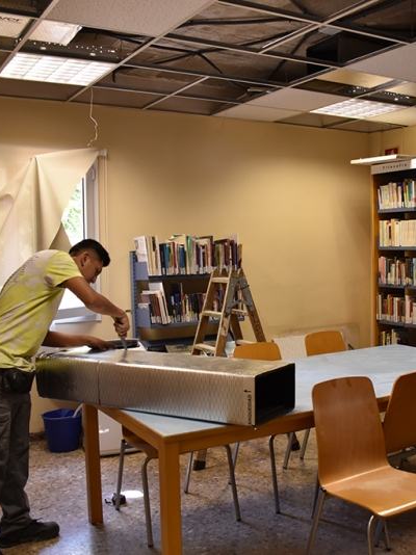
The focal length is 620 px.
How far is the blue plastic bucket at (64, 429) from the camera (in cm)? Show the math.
Edges: (62, 408), (62, 452)
True size: about 32.8 cm
Size in the image = 452 - 408 = 44 px
Depth = focal length * true size / size in the image = 620 * 32.8 / 44 = 462.2 cm
